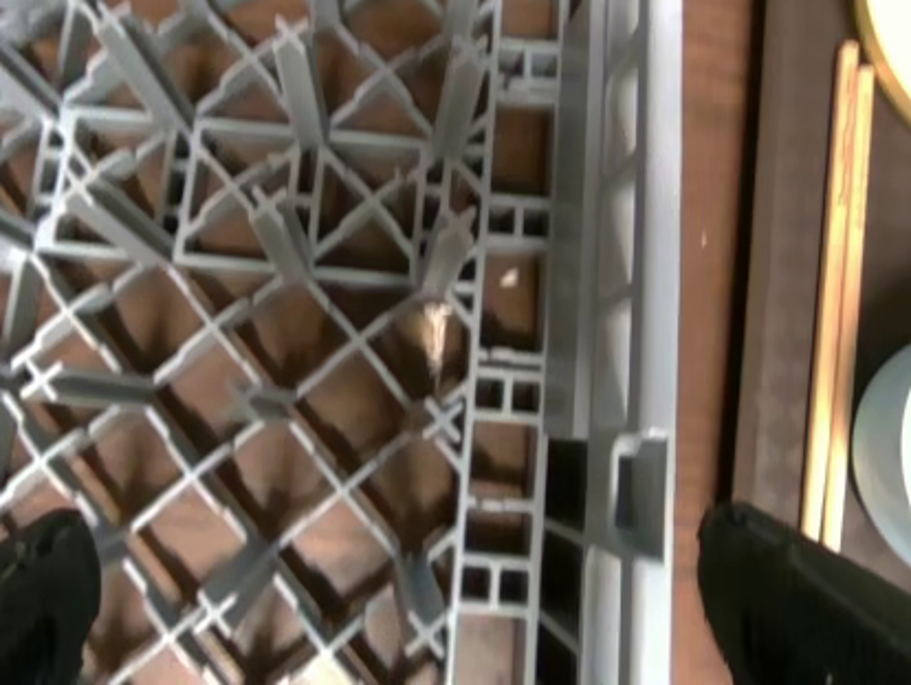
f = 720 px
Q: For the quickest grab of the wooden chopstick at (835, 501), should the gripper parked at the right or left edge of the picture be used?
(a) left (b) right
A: b
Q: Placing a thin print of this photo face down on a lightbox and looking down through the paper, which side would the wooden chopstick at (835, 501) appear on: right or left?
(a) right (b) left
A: b
